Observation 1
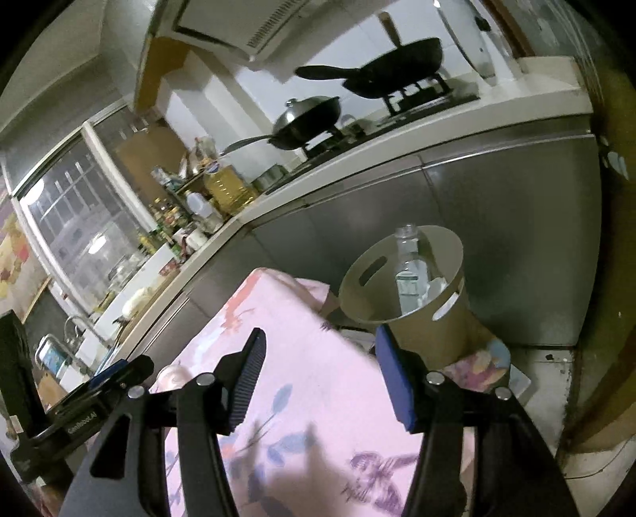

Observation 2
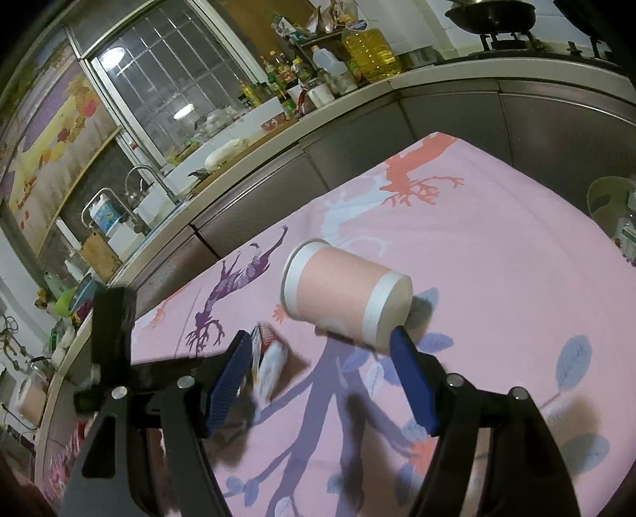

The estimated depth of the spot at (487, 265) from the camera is sixteen centimetres.
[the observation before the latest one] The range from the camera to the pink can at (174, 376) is thirty-four centimetres.
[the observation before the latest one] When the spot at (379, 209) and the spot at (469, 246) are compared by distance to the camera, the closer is the spot at (469, 246).
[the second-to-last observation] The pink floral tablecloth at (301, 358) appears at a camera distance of thirty centimetres.
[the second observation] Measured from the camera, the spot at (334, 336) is twenty centimetres away.
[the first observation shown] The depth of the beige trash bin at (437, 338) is thirty-two centimetres.
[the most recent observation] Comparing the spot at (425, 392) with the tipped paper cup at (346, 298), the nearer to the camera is the spot at (425, 392).
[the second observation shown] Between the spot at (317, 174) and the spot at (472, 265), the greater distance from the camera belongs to the spot at (317, 174).
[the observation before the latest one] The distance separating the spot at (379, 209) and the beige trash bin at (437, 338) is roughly thirty-four centimetres.
